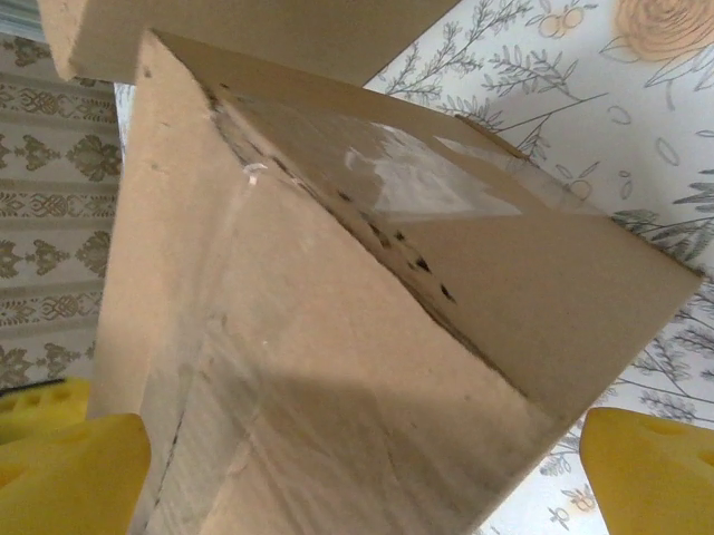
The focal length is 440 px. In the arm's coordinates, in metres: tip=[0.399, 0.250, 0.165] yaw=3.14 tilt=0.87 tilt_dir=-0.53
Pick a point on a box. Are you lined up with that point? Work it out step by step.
Box: pixel (343, 39)
Where the gripper would land if it went straight down: (596, 331)
Error right in the image ≈ -0.107 m
Error up in the image ≈ 0.151 m
Image right, in the arm's axes = (cos(yaw), sin(yaw)) = (cos(3.14), sin(3.14)) = (-1.000, 0.002)
Image up, in the arm's axes = (-sin(yaw), cos(yaw)) = (-0.002, -1.000)
Move = error right × image right + error up × image up = -0.107 × (-1.000, 0.002) + 0.151 × (-0.002, -1.000) = (0.107, -0.151) m
Goal = tip + move = (0.399, 0.250) + (0.107, -0.151) = (0.506, 0.099) m
Length of the move = √(0.107² + (-0.151)²) = 0.185 m
Lined up (within 0.02 m)? 0.185 ≥ 0.02, so no
